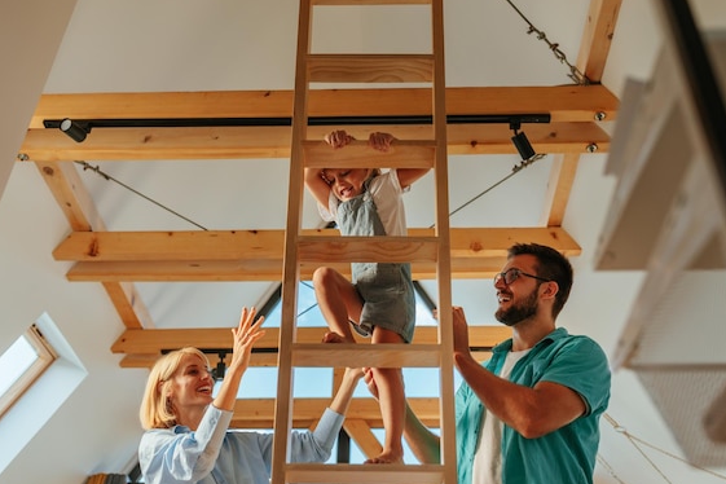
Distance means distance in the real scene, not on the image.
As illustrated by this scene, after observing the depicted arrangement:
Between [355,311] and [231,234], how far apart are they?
1.97 m

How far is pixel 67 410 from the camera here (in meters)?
4.86

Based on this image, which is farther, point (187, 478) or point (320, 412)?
point (320, 412)

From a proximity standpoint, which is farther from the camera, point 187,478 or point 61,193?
point 61,193

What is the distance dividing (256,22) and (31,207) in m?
1.45

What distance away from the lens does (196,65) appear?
3748mm

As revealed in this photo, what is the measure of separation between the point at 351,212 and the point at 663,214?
5.90 feet

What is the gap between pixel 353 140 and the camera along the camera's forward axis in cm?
209

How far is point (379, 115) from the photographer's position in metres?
3.27

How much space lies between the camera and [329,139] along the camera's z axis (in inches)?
81.0

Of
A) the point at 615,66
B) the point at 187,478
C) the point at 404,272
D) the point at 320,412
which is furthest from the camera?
the point at 320,412

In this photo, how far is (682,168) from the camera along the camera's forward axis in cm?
61

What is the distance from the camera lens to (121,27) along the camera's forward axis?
334 cm

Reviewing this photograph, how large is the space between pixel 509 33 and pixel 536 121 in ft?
1.92

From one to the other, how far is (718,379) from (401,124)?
2728mm

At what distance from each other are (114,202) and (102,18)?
49.8 inches

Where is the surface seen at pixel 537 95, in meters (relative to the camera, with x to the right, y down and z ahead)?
(0.74, -0.62, 3.19)

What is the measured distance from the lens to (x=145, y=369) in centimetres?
555

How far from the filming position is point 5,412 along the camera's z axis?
4.75 metres

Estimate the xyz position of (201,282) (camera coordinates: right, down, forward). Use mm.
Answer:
(-1114, 281, 5232)

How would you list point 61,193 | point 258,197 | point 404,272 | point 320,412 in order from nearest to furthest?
point 404,272 → point 61,193 → point 258,197 → point 320,412

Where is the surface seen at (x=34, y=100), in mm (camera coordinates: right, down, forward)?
(-929, -400, 2160)

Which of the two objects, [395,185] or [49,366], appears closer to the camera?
[395,185]
